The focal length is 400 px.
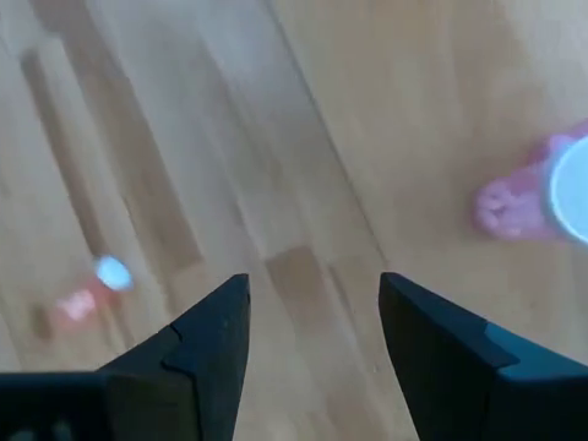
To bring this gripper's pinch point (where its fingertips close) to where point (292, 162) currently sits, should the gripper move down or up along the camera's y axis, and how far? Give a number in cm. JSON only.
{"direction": "up", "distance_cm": 6.4}

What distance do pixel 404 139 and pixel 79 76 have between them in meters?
0.273

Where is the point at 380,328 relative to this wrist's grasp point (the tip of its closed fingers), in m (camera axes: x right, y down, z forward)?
(0.056, 0.062, 0.188)

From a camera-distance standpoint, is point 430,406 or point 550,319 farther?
point 550,319

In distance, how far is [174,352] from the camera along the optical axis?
6.3cm

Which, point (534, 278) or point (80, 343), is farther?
point (80, 343)

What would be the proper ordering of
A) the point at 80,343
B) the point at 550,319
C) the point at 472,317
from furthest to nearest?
the point at 80,343
the point at 550,319
the point at 472,317

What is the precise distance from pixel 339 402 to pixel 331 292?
0.271 feet

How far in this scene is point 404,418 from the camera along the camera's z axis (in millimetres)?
293

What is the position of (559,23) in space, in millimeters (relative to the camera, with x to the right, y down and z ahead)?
(193, -144, 292)

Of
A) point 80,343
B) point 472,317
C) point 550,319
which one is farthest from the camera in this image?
point 80,343

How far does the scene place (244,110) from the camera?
31.3 centimetres

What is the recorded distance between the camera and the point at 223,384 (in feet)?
0.242

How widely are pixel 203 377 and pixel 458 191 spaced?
0.274m

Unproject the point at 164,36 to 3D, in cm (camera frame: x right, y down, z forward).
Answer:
(-10.7, -15.2, 32.2)

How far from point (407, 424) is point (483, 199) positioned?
175 mm

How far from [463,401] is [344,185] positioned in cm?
24.2

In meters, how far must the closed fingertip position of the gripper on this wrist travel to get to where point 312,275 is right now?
0.195

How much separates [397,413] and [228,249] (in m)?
0.176

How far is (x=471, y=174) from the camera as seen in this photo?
295 millimetres

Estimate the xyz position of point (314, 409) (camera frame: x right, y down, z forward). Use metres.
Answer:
(0.015, 0.143, 0.299)

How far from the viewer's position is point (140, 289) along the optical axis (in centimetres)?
31.5

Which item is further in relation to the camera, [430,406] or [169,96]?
[169,96]

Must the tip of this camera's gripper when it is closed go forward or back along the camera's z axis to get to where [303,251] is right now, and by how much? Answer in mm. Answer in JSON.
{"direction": "forward", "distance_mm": 195}

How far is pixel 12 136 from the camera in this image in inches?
13.07

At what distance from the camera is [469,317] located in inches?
3.09

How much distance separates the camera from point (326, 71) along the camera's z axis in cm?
30.8
